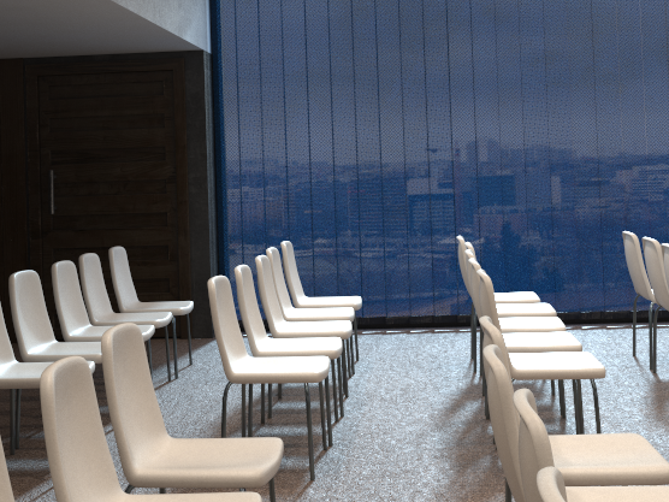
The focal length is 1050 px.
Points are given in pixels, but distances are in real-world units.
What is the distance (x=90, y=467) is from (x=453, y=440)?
2.79m

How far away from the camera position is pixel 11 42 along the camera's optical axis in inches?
315

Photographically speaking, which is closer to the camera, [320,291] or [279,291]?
[279,291]

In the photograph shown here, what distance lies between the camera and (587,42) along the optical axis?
887 cm

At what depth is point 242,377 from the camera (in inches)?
195

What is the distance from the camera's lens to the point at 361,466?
16.7 ft

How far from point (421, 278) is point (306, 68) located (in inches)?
81.6

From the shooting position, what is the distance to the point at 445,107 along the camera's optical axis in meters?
9.01

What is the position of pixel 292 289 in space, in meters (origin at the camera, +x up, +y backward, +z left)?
(-0.26, -7.35, 0.29)

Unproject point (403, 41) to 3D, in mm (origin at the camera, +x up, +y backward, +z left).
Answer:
(1803, -8965, -598)

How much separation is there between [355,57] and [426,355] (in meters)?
2.72

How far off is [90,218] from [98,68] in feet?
4.27

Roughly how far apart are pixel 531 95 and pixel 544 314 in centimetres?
294

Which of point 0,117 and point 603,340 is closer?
point 603,340

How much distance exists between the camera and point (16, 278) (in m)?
5.72

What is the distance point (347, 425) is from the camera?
5.89 meters

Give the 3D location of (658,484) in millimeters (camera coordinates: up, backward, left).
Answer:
(-686, -3227, -962)

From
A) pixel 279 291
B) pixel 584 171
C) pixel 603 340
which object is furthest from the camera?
pixel 584 171

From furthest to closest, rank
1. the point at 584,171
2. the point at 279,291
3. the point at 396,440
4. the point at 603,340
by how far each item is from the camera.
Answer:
the point at 584,171 > the point at 603,340 > the point at 279,291 > the point at 396,440

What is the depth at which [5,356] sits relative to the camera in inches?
212

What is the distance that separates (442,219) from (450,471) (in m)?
4.33

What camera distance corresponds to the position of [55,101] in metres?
9.06

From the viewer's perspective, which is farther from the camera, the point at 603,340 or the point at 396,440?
the point at 603,340
